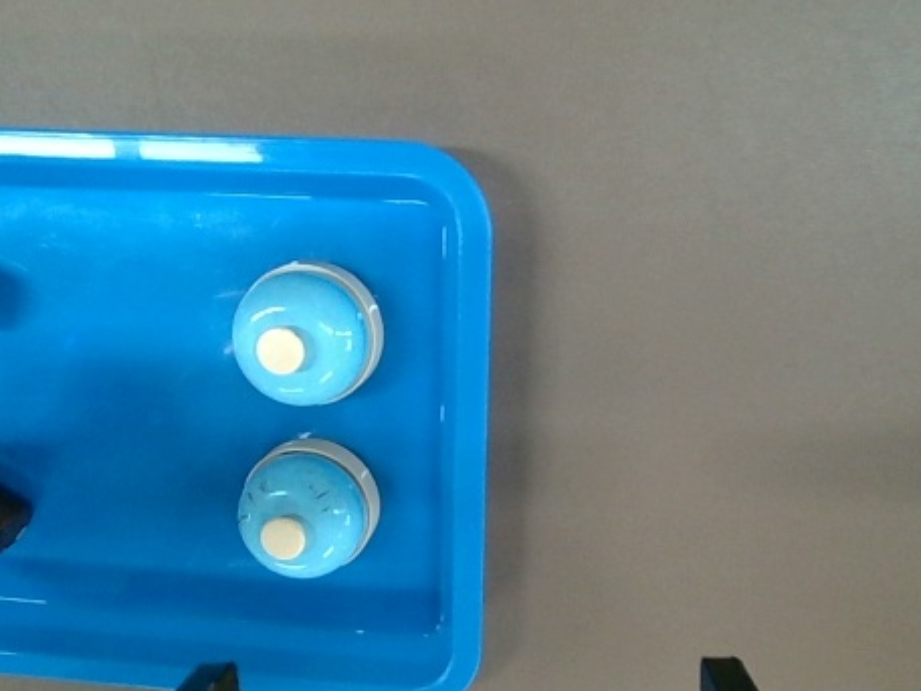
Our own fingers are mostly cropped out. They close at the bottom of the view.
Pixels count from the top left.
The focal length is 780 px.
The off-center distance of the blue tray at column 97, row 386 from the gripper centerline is 19cm to the left.
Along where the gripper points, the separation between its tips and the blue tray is 22cm.
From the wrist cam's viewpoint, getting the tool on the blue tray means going up.
